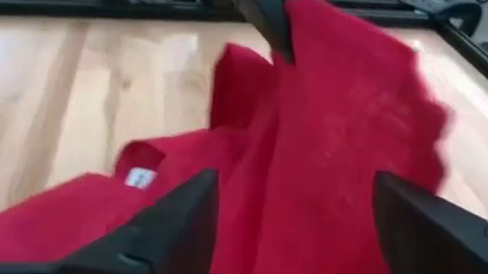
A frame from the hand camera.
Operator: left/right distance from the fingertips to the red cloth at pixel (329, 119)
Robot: 12 mm right, approximately.
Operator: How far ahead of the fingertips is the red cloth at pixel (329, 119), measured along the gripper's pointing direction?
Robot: Looks like 22 mm.
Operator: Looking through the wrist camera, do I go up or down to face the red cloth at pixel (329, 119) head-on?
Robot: Move up in the image.
